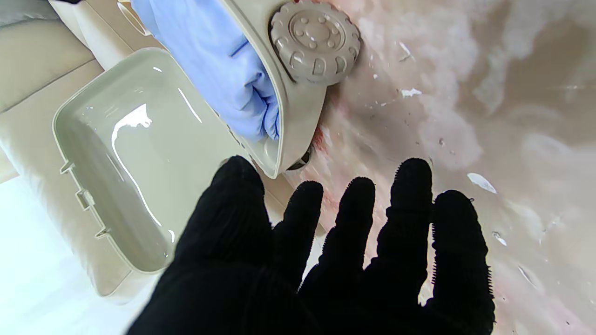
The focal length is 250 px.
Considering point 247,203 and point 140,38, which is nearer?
point 247,203

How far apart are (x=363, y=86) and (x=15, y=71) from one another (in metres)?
0.683

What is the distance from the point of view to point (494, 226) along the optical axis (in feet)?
0.536

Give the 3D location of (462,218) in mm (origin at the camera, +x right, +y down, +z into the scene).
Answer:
(65, 19, 102)

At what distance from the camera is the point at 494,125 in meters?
0.130

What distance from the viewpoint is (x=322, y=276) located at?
0.366ft

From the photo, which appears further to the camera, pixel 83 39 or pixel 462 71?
pixel 83 39

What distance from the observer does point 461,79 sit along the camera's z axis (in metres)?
0.131

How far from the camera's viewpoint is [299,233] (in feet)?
0.413

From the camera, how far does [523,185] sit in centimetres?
13.5

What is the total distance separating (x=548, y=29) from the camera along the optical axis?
0.310ft

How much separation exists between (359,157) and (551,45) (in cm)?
15.9

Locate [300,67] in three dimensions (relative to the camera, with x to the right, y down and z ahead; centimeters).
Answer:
(-0.1, -6.0, 14.7)

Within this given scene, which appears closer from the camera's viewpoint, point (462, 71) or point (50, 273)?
point (462, 71)

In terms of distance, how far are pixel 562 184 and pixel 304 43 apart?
151 mm

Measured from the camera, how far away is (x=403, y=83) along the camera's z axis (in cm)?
16.0

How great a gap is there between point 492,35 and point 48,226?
0.626 m

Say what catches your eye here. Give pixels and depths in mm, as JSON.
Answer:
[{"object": "round wheel", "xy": [315, 42], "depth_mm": 153}]
